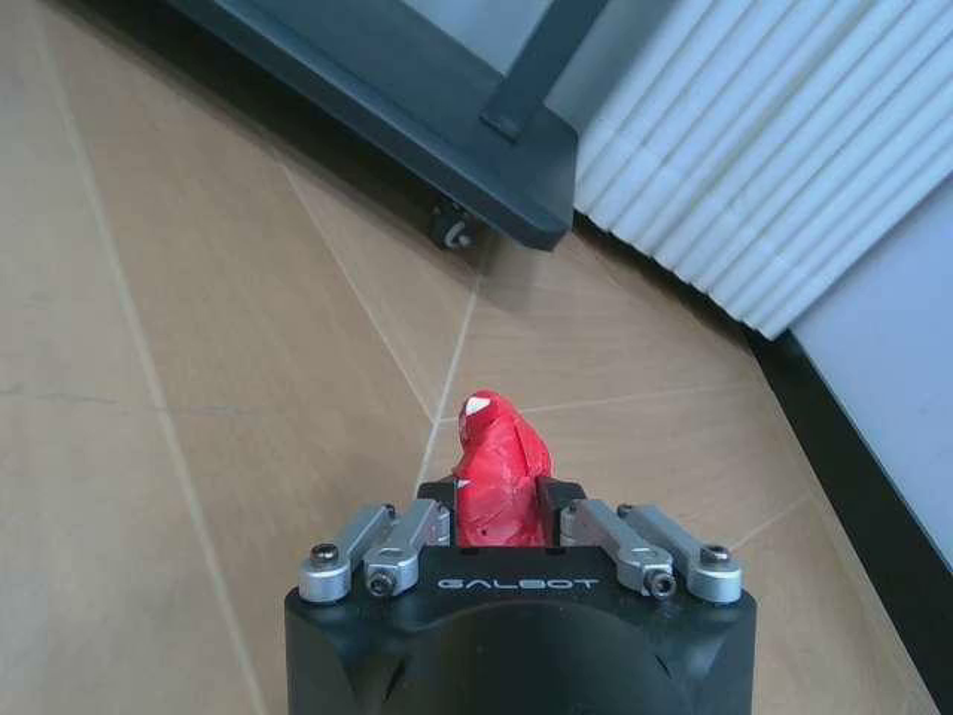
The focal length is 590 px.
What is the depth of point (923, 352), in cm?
61.2
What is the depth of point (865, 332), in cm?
68.6
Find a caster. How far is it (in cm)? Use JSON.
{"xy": [448, 219], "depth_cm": 47.2}
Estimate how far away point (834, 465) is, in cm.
61.7
